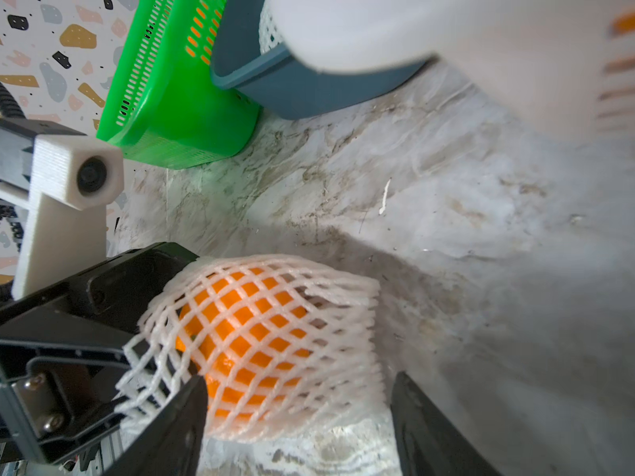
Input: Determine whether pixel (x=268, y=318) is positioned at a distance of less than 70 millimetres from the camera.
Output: No.
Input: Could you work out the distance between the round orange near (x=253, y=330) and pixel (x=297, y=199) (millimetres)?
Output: Around 109 millimetres, point to point.
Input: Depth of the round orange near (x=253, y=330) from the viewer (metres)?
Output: I'd estimate 0.105 metres.
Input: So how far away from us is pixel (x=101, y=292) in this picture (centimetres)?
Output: Somewhere near 13.1 centimetres.
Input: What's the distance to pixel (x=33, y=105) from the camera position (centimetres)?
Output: Looks like 48.7 centimetres.
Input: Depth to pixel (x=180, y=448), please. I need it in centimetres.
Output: Pixel (x=180, y=448) sits about 7.4 centimetres away.
